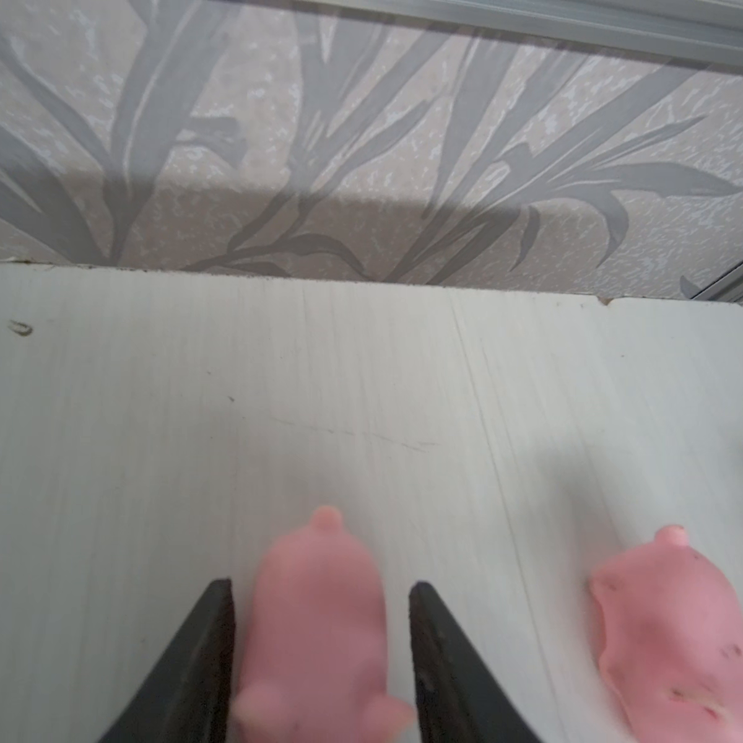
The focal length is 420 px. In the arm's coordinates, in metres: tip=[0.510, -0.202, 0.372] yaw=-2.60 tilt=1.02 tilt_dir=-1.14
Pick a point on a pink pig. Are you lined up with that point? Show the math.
Pink pig: at (677, 664)
Where the gripper would land if lowered straight down: (315, 613)
Offset right in the picture ≈ 0.078 m
Offset up in the picture ≈ -0.011 m
Picture right, in the arm's axes = (cos(yaw), sin(yaw)) = (cos(-2.60), sin(-2.60)) = (-0.857, -0.516)
Picture up, in the arm's axes = (-sin(yaw), cos(yaw)) = (0.516, -0.857)
Move = offset right · picture right + offset up · picture up = 0.078 · (-0.857, -0.516) + (-0.011) · (0.516, -0.857) = (-0.073, -0.031) m
Goal = tip + move = (0.510, -0.202) + (-0.073, -0.031) = (0.437, -0.233) m
Distance to move = √((-0.073)² + (-0.031)²) = 0.079 m
Lined up (within 0.02 m)? 0.079 ≥ 0.02, so no
